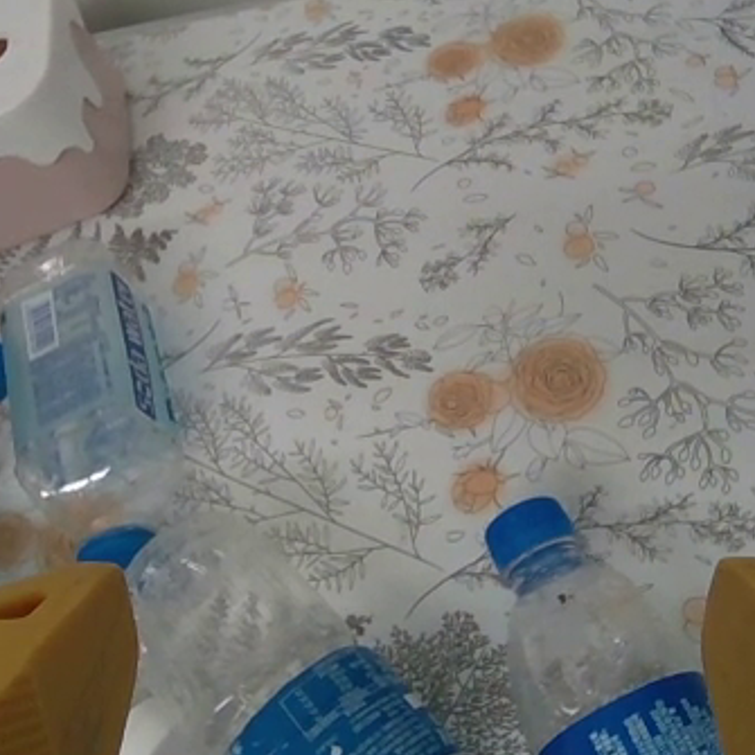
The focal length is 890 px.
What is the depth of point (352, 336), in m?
0.402
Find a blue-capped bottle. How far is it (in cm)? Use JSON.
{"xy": [616, 722], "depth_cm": 24.4}
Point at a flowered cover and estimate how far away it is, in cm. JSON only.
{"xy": [715, 233], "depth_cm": 38.4}
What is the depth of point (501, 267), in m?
0.402
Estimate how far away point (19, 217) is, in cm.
46.8
